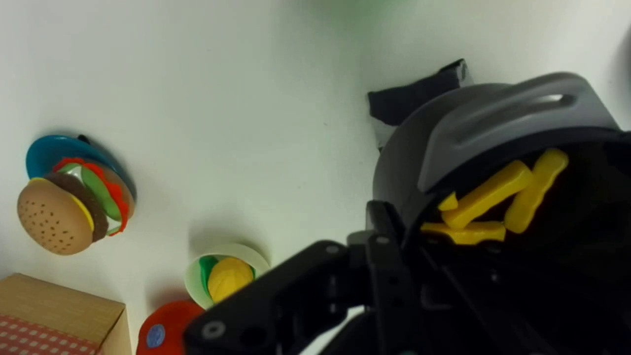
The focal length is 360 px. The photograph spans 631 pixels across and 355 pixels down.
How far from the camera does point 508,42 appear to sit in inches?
8.61

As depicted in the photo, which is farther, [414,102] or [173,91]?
[173,91]

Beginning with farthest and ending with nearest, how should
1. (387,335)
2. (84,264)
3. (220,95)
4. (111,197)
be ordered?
1. (84,264)
2. (111,197)
3. (220,95)
4. (387,335)

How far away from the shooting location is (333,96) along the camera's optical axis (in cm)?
25.4

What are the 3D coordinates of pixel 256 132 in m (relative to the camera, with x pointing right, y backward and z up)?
(-0.047, -0.278, 0.035)

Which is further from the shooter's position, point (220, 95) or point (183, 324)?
point (183, 324)

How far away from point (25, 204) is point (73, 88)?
0.312 feet

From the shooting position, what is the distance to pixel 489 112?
128 millimetres

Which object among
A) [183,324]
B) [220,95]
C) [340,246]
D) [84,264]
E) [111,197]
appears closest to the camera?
[340,246]

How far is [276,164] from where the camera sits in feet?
0.952

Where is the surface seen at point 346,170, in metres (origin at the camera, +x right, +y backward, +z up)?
(0.023, -0.281, 0.006)

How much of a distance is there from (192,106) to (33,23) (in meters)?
0.127

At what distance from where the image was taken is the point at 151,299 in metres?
0.406

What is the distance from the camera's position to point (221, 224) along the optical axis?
0.332 meters

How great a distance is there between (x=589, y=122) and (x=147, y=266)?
0.388m

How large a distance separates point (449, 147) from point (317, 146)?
0.502 feet

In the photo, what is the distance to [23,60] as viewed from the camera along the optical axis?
11.12 inches

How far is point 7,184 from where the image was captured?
354 mm

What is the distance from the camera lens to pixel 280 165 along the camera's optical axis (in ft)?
0.950

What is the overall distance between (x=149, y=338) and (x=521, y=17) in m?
0.396

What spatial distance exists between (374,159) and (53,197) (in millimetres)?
239

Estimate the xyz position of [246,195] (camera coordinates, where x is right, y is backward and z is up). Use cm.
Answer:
(-6.0, -31.1, -1.5)
